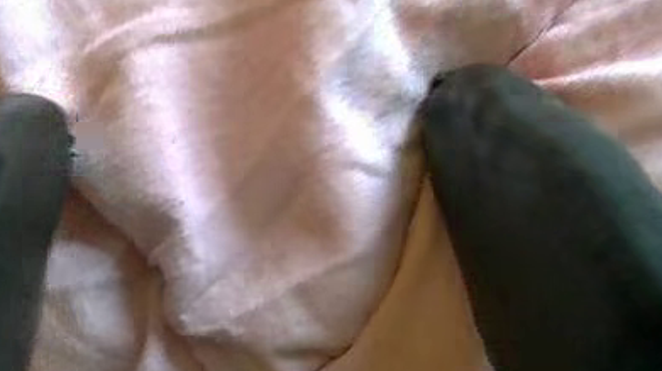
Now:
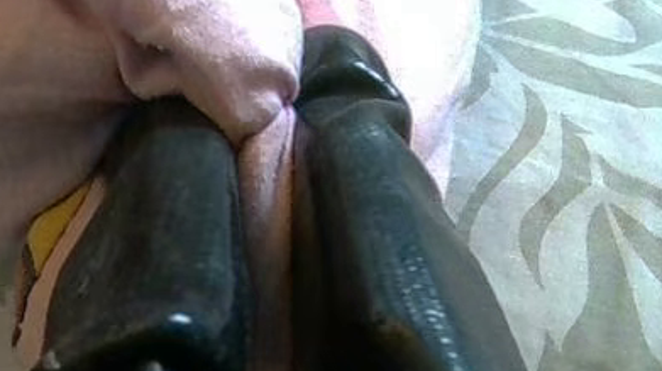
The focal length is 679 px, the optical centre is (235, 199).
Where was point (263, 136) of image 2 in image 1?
moved
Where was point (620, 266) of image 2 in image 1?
out of view
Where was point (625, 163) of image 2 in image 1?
out of view
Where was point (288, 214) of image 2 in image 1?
moved
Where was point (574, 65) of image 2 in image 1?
out of view
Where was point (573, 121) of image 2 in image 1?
out of view
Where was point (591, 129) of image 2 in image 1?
out of view
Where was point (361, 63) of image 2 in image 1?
moved
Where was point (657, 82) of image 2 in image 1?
out of view
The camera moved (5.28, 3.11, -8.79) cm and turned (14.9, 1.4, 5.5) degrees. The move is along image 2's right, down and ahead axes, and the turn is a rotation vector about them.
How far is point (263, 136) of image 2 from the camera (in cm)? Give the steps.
Same point in image 1: it moved, so can't triangulate
Depth ≈ 7.2 cm
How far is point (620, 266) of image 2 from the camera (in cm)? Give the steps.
Same point in image 1: out of view, so can't triangulate
Depth ≈ 15.6 cm
